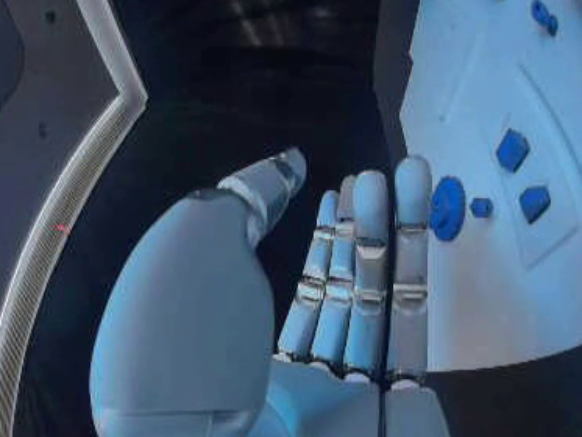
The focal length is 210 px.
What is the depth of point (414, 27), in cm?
22.5
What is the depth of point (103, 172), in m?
1.29
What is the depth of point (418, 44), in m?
0.22
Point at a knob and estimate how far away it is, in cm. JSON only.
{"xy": [447, 208], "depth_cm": 17.6}
